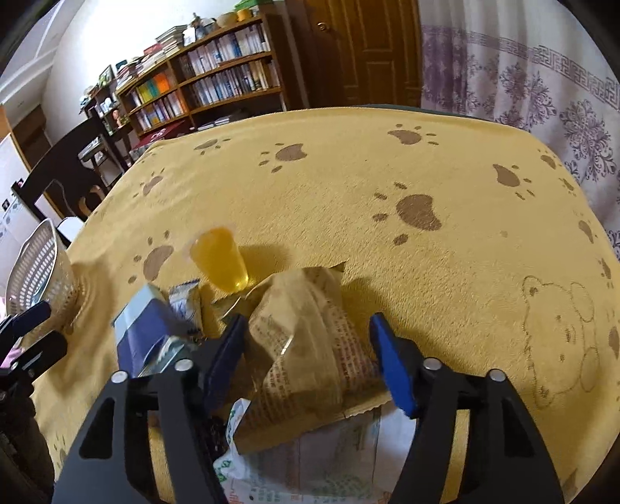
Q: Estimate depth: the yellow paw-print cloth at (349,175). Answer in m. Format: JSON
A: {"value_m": 0.223}
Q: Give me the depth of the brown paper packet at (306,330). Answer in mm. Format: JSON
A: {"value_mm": 105}
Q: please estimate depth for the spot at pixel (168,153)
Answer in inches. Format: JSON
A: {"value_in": 13.9}
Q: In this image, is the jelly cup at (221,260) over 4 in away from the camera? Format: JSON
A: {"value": true}
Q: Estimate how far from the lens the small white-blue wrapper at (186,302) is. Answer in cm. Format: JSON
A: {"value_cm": 15.0}
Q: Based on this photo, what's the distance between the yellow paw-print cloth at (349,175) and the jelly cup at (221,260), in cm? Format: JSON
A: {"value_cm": 14.6}
